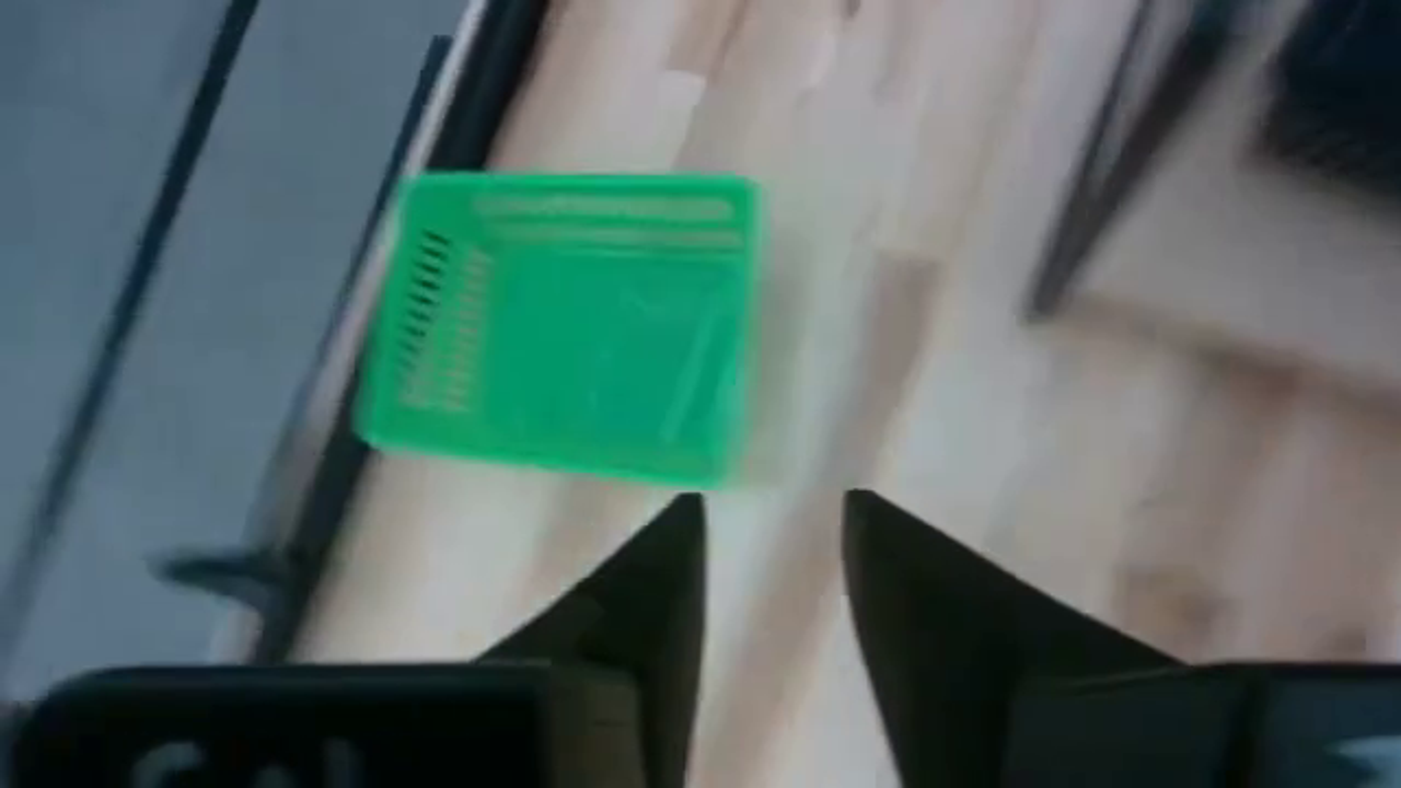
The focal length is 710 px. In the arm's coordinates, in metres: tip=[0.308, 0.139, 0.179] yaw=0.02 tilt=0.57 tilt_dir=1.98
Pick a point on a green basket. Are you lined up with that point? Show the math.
Green basket: at (561, 340)
Going straight down, the gripper lands at: (844, 527)
Offset right in the image: about -0.125 m
Offset up in the image: about 0.085 m
Image right, in the arm's axes = (cos(yaw), sin(yaw)) = (cos(0.02), sin(0.02)) = (1.000, 0.020)
Image up, in the arm's axes = (-sin(yaw), cos(yaw)) = (-0.020, 1.000)
Move = offset right * image right + offset up * image up = -0.125 * (1.000, 0.020) + 0.085 * (-0.020, 1.000) = (-0.127, 0.083) m
Goal = tip + move = (0.308, 0.139) + (-0.127, 0.083) = (0.181, 0.222) m
Length of the move = sqrt((-0.127)^2 + 0.083^2) = 0.152 m
Lined up (within 0.02 m)? 0.152 >= 0.02, so no
